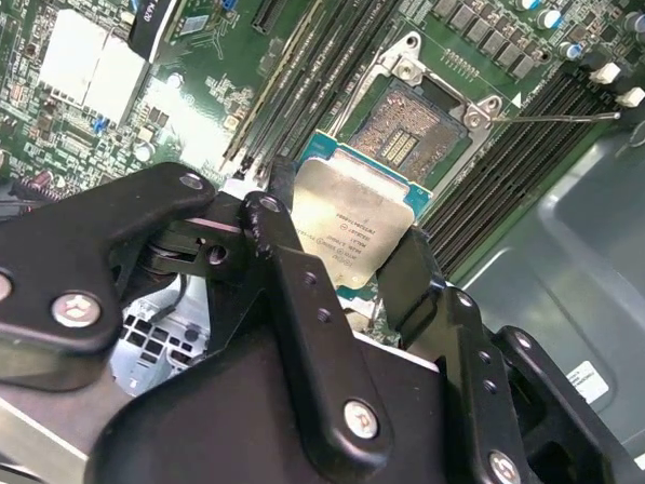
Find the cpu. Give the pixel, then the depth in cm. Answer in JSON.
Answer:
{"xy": [349, 223], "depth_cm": 14.2}

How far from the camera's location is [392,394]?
3.14 inches

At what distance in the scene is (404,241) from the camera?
0.488 ft

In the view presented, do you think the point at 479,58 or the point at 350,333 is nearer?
the point at 350,333

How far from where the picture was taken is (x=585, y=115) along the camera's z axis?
234 mm

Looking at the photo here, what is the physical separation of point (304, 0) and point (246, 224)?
152 millimetres

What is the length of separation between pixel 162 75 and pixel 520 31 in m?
0.187

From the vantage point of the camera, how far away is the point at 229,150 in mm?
245

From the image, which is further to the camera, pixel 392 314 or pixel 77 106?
pixel 77 106

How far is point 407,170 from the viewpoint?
0.249 meters

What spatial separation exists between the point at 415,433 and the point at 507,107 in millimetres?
211

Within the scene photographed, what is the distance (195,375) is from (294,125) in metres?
0.190

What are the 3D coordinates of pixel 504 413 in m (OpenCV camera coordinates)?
(0.034, 0.032, 0.081)

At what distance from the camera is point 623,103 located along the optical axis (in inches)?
8.57

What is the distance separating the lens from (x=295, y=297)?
7.9 cm

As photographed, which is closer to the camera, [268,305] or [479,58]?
[268,305]

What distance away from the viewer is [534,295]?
23.1 cm

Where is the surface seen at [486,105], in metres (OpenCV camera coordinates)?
(0.089, -0.074, 0.231)
